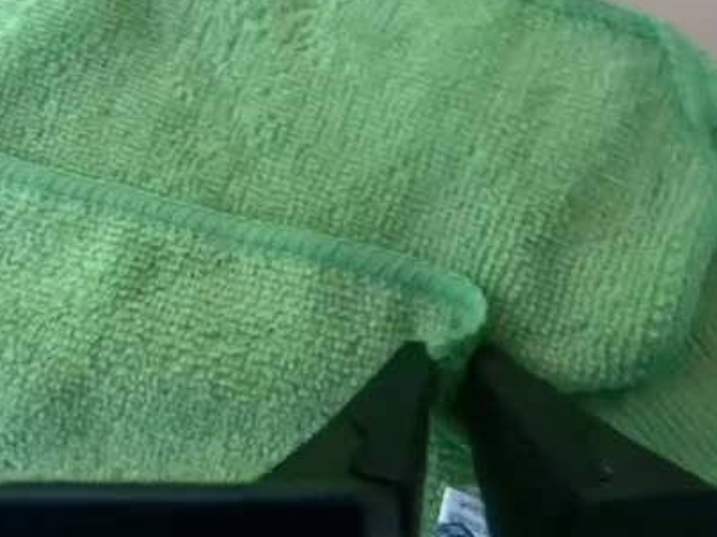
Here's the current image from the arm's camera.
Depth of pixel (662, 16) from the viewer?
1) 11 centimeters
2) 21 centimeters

1)

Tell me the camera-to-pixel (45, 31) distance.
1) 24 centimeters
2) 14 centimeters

2)

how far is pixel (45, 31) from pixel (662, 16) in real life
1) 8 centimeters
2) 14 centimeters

2)

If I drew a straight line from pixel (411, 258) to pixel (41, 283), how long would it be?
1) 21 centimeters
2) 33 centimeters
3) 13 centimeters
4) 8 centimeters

4)

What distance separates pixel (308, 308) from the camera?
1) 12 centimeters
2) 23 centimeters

1)

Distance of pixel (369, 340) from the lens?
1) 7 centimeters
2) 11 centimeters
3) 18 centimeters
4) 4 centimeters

2)

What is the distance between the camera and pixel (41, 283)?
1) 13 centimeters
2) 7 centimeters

1)

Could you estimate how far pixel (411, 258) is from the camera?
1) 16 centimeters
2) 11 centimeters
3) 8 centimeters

2)

